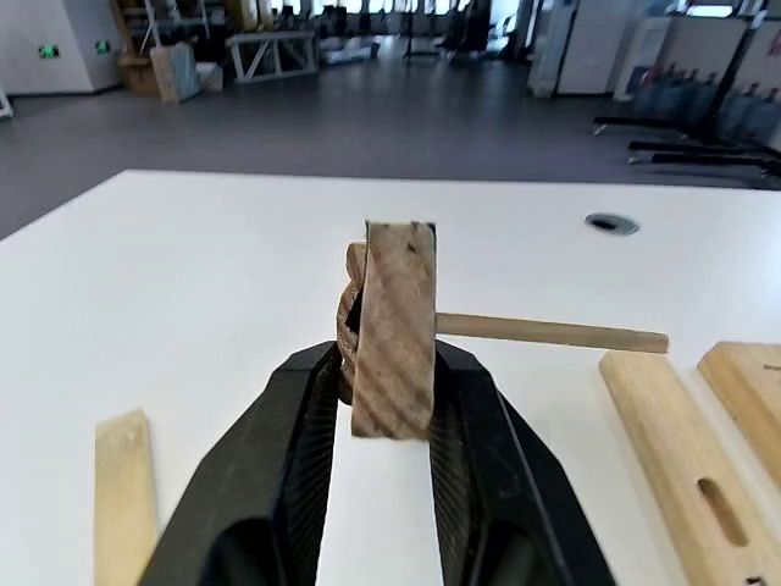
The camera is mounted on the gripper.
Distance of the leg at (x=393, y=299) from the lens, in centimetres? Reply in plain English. Relative to the camera, the leg at (x=393, y=299) sits at a depth of 8 centimetres.
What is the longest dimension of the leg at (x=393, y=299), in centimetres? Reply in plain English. A ruler laid along the leg at (x=393, y=299) would read about 5 centimetres.
